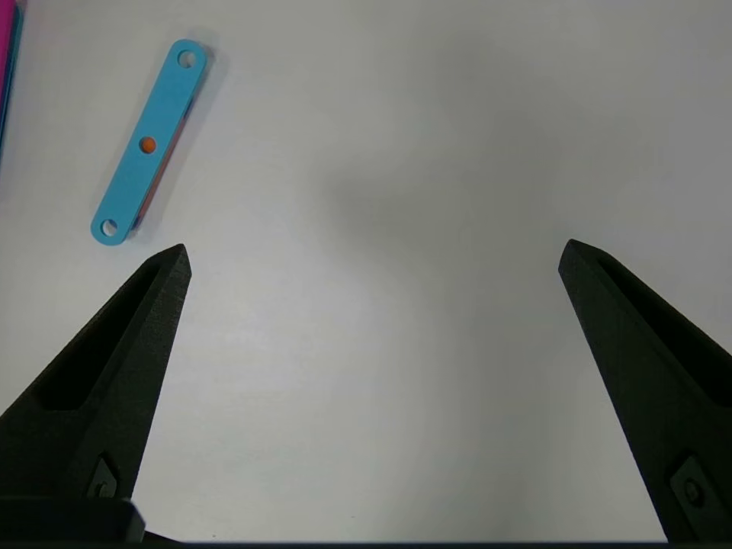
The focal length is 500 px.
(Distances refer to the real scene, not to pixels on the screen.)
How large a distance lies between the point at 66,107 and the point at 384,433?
262 millimetres

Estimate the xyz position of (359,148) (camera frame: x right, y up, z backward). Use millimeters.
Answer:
(-4, 71, -280)

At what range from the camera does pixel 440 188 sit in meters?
0.284

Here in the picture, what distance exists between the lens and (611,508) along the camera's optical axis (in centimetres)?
30.5

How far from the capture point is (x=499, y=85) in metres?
0.280

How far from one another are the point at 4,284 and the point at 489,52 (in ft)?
1.013

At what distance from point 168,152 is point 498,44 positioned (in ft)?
0.627

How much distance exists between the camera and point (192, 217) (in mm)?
279

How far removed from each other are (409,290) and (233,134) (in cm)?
13.3

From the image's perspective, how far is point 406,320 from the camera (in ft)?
0.950

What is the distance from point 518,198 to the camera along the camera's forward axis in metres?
0.286

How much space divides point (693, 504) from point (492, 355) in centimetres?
21.6

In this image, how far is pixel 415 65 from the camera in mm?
277

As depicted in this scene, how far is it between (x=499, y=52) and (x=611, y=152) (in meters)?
0.084

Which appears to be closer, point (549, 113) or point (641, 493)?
point (549, 113)

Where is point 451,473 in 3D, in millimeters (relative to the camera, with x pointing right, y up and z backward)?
(51, -119, -299)

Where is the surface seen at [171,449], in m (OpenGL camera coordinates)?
(-0.118, -0.106, -0.292)

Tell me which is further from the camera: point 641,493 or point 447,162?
point 641,493

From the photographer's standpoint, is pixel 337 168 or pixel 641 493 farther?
pixel 641 493

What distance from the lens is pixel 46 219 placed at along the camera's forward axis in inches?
10.85

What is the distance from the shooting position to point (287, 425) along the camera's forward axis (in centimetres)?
29.3
